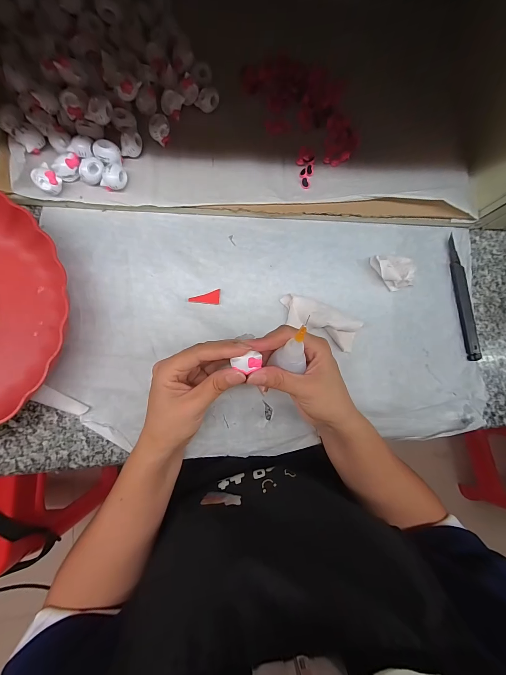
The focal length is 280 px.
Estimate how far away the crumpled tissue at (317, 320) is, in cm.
30.9
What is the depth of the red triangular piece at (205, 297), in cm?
30.4
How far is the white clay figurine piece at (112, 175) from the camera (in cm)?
28.5
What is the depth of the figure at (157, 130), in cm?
30.0
